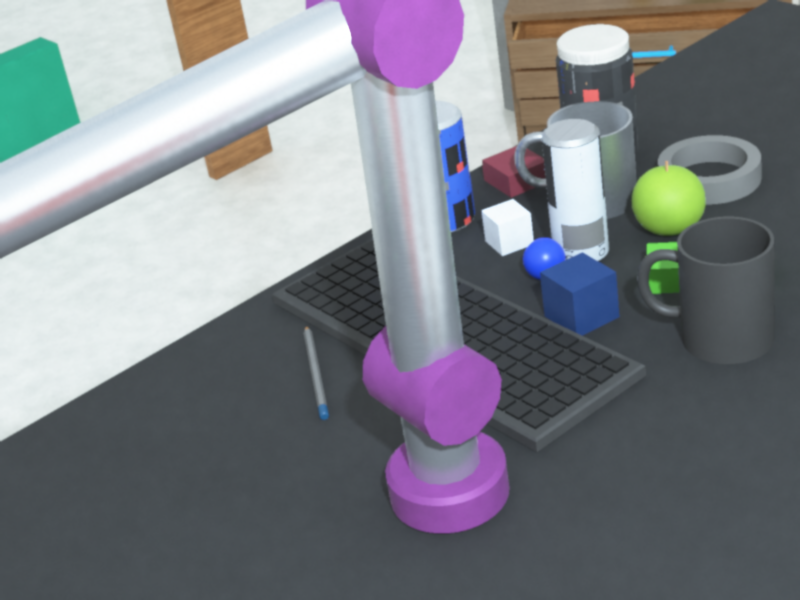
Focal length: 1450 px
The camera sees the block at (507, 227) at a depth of 1.40 metres.
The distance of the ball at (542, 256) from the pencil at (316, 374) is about 0.24 metres.
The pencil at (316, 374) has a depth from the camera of 1.28 metres.
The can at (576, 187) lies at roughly 1.33 metres from the camera.
